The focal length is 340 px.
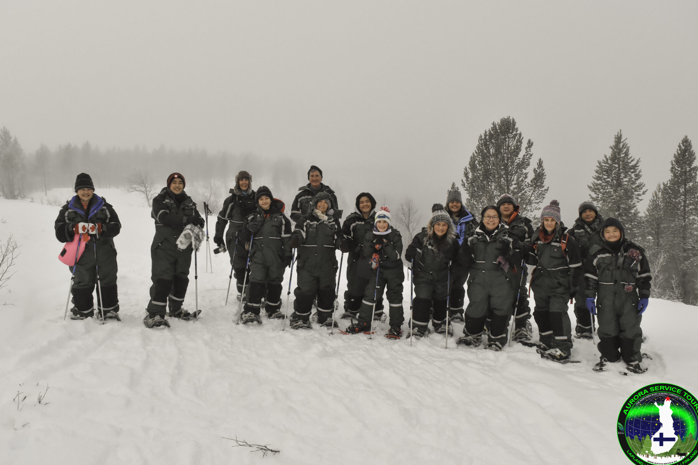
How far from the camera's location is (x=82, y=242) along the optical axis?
5622 mm

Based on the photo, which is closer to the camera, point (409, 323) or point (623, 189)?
point (409, 323)

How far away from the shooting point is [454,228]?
6349mm

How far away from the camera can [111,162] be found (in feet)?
262

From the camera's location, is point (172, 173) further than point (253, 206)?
No

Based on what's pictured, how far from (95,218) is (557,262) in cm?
767

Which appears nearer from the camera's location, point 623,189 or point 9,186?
point 623,189

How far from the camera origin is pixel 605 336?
5.13 metres

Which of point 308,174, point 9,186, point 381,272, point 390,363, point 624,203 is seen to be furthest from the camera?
point 9,186

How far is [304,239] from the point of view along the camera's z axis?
648 cm

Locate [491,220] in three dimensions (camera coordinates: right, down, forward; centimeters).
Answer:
(244, -21, 585)

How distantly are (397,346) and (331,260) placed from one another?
197cm

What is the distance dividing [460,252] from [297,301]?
10.4 ft

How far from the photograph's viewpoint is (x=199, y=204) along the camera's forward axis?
45895 mm

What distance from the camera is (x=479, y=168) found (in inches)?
970

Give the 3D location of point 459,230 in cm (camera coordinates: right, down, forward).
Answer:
(221, -4, 684)

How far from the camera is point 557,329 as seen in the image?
17.9 ft

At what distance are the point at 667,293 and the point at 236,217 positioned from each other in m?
33.7

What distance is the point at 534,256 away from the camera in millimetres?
5822

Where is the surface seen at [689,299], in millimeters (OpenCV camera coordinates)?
(28401, 5611, 28288)

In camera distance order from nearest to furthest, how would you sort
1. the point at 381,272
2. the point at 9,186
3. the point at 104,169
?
the point at 381,272 < the point at 9,186 < the point at 104,169

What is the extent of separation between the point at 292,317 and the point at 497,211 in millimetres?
4176

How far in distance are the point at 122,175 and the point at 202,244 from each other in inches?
3042
